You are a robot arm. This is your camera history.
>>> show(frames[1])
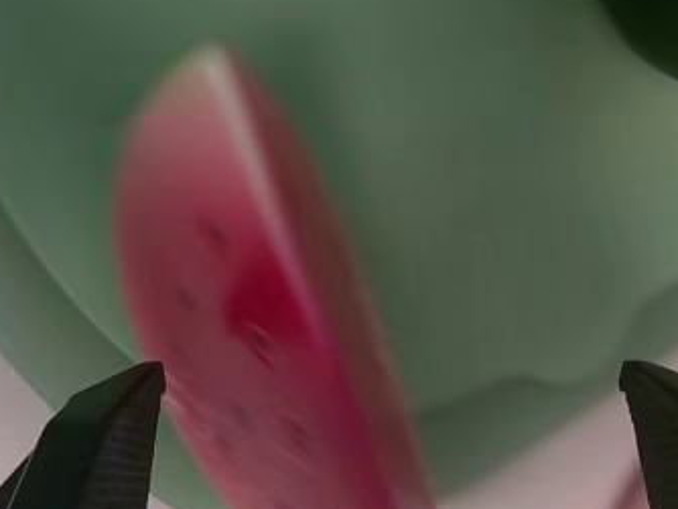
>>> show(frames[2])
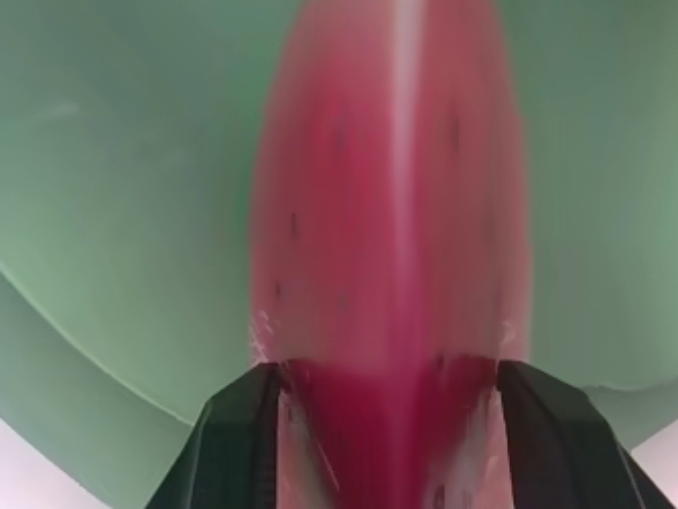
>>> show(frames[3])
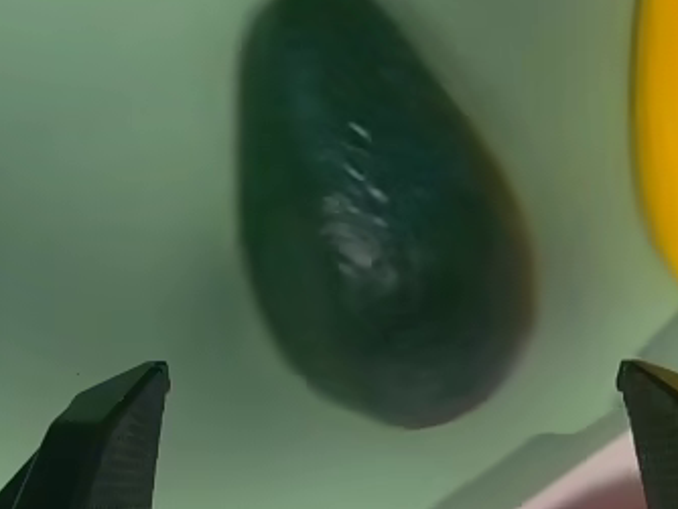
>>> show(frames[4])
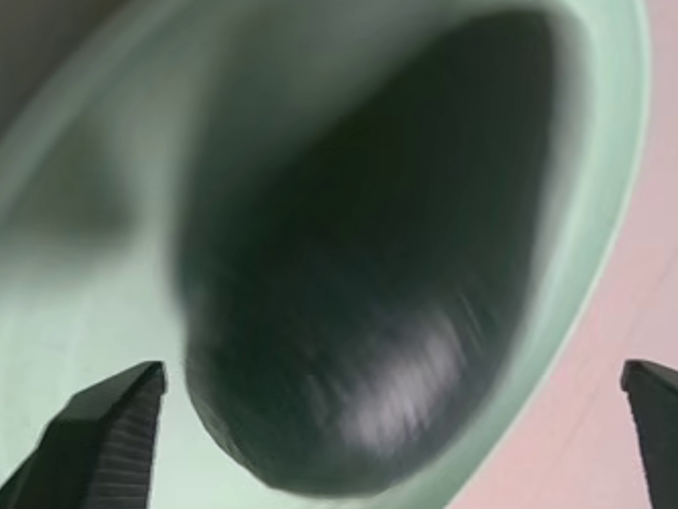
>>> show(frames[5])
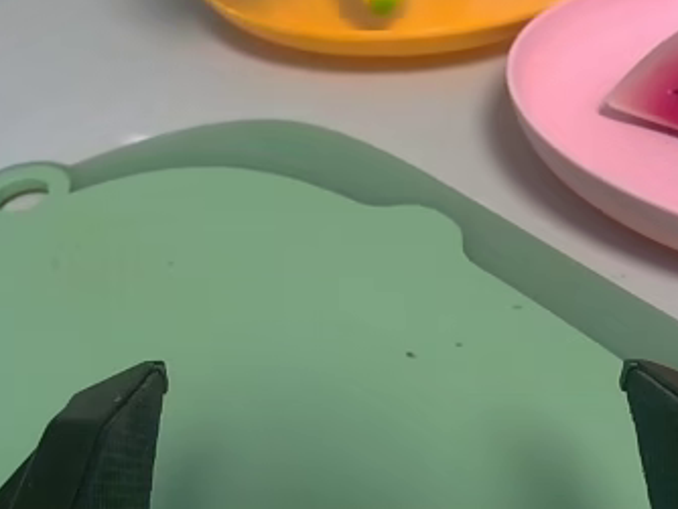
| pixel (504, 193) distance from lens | 0.269 m |
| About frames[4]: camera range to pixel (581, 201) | 0.228 m |
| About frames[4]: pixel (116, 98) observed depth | 0.129 m |
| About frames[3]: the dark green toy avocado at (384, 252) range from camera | 0.153 m |
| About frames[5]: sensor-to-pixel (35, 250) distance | 0.257 m |
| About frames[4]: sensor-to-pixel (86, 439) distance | 0.093 m |
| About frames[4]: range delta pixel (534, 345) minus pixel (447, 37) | 0.094 m |
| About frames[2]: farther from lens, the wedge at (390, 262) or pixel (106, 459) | Pixel (106, 459) |
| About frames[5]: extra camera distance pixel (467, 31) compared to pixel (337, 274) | 0.088 m |
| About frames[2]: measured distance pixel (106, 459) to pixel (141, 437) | 0.008 m |
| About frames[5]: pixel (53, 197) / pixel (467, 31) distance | 0.172 m |
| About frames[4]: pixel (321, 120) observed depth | 0.150 m |
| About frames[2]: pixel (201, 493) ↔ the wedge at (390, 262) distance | 0.034 m |
